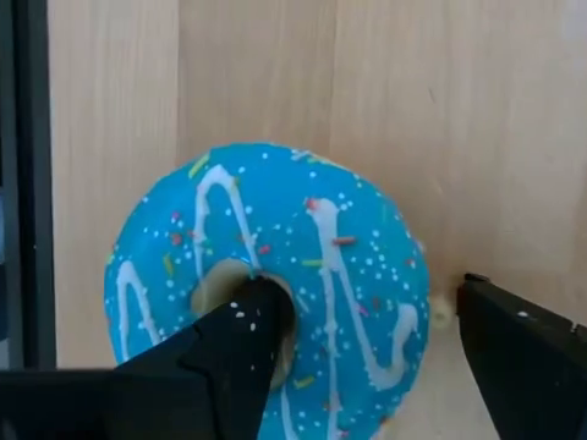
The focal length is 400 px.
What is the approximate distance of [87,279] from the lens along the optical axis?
5.37 inches

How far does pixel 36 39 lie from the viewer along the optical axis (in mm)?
130

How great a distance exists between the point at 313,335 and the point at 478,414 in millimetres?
61

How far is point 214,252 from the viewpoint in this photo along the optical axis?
9.2cm

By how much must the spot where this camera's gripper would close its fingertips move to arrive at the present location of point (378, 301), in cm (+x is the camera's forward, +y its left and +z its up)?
(-2.5, 0.3, 0.2)

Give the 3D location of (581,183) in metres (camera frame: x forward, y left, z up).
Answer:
(0.095, -0.074, 0.009)

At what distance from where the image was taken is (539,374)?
2.59 inches

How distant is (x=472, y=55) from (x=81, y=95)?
0.116 metres

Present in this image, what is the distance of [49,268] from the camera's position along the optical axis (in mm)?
140

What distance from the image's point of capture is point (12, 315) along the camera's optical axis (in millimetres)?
146

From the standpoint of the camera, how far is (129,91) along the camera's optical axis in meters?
0.124

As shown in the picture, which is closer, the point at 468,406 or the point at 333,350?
the point at 333,350

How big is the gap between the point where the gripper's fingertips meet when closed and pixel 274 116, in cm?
5.5

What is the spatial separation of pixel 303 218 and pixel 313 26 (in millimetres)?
58

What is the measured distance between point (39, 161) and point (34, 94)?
21 mm

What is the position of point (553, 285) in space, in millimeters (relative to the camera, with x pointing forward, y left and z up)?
(99, -70, -18)

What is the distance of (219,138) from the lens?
0.119 m

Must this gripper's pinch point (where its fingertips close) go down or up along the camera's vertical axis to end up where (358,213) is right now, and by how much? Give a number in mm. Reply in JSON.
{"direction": "up", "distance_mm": 20}

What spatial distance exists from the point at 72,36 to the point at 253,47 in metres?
0.058

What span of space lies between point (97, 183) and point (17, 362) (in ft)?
0.238

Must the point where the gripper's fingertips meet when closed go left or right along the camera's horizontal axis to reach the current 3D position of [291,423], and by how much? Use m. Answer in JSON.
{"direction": "left", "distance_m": 0.021}

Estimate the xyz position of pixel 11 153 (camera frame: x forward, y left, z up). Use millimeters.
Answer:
(138, 92, 22)

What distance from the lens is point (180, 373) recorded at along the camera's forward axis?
0.059m

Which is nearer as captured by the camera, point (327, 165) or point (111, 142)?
point (327, 165)

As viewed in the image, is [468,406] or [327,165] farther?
[468,406]
